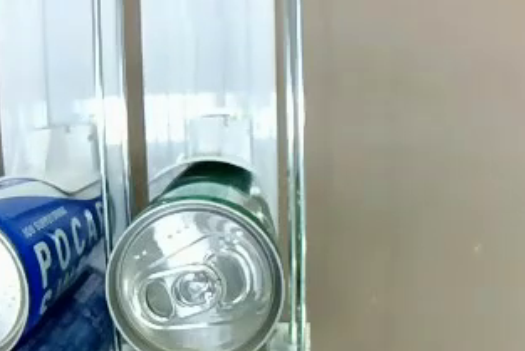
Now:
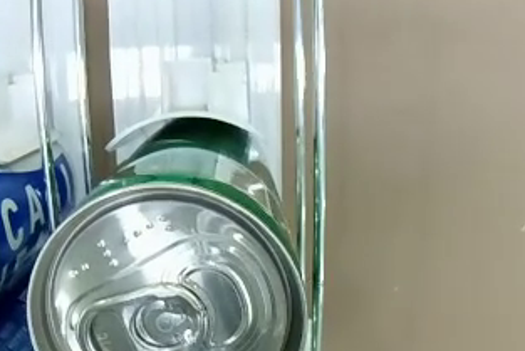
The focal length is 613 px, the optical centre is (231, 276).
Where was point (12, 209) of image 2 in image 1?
[78, 225]
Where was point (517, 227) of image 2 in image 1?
[472, 247]
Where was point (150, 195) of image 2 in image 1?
[186, 208]
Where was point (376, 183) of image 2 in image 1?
[353, 213]
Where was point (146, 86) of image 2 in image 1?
[173, 138]
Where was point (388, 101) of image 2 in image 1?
[362, 148]
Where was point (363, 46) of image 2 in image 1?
[341, 104]
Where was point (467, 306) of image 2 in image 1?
[432, 313]
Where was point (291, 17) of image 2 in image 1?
[284, 83]
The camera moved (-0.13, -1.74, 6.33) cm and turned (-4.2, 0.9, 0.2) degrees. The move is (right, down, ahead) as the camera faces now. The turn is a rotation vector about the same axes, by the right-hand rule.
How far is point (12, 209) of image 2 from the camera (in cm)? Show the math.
Match in image 1: (78, 225)
Lens distortion: too large to triangulate
Depth ≈ 16.6 cm
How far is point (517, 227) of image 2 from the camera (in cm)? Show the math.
Match in image 1: (472, 247)
Lens distortion: too large to triangulate
Depth ≈ 24.9 cm
